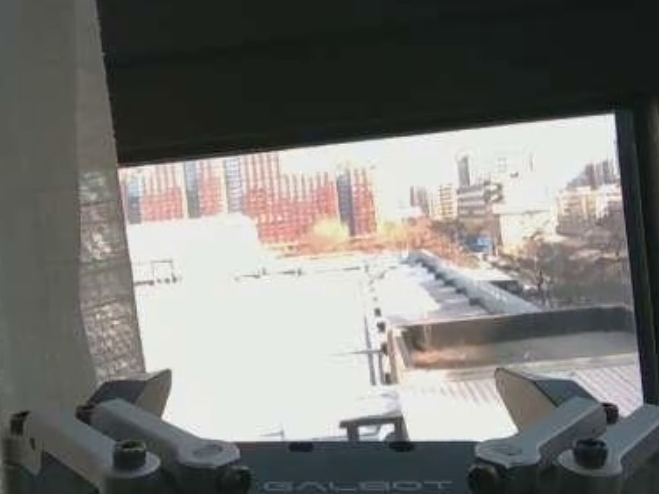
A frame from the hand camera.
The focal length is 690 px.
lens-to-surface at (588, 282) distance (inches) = 16.8
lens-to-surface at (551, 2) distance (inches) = 14.8
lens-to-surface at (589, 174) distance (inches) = 16.5
